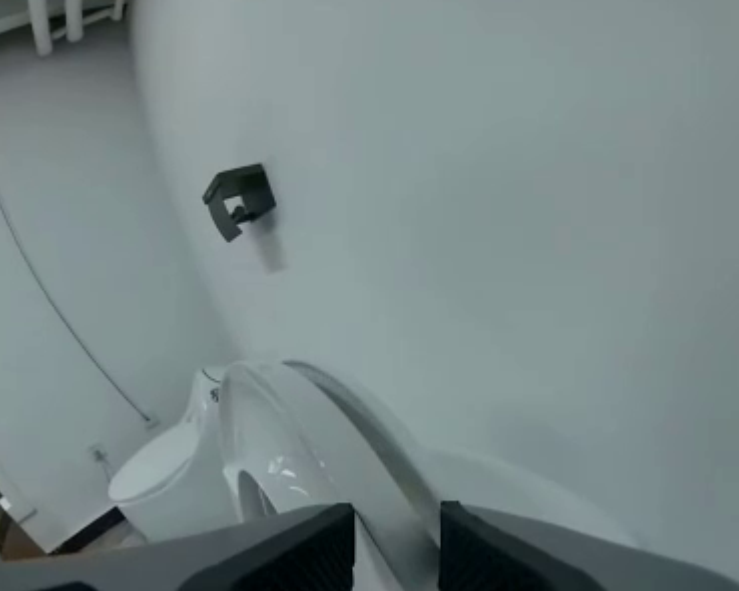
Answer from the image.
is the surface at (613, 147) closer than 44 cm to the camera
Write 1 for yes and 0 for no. 1
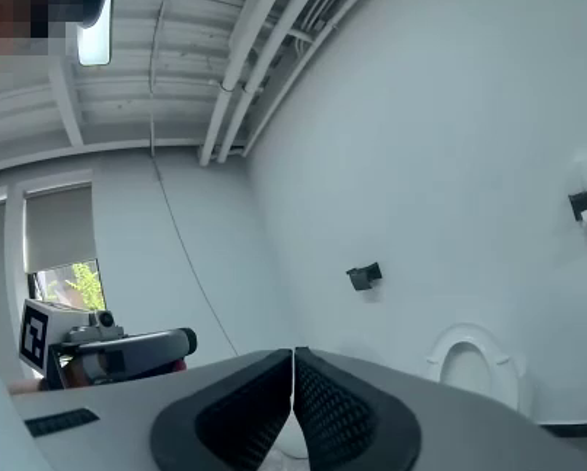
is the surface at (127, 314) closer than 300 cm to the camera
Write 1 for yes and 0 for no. 1
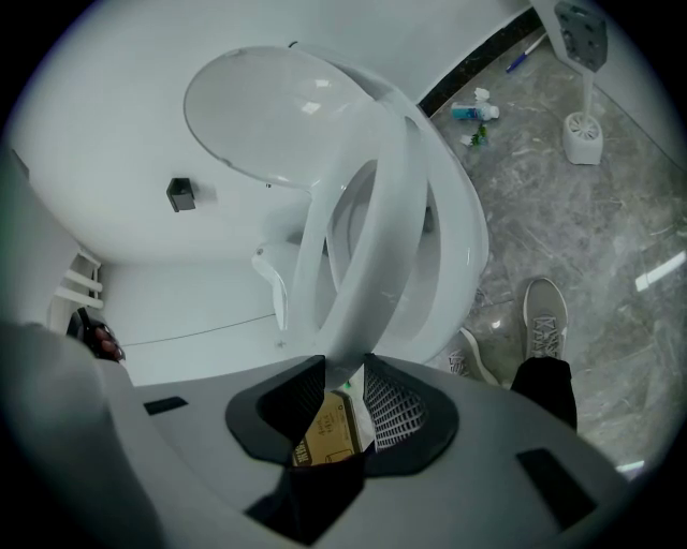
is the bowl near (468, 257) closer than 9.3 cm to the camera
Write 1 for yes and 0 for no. 0
